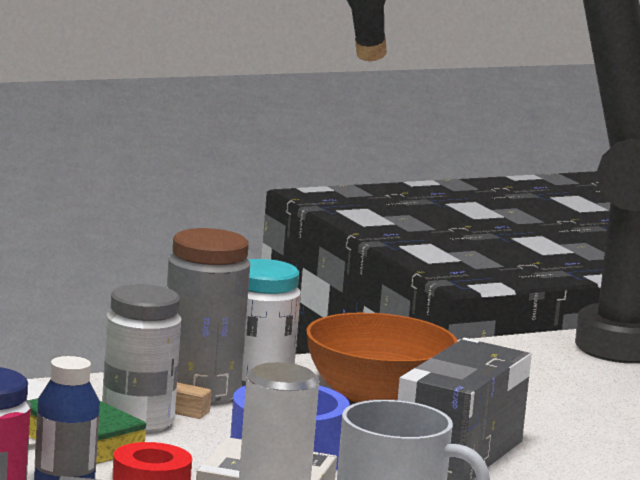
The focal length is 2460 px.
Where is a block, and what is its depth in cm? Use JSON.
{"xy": [192, 401], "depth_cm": 206.7}
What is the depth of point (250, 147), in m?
6.259
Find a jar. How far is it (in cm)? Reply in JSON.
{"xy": [211, 308], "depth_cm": 207.3}
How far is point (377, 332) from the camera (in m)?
2.209
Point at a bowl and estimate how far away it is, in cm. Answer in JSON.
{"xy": [372, 343], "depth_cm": 220.8}
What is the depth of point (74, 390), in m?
1.871
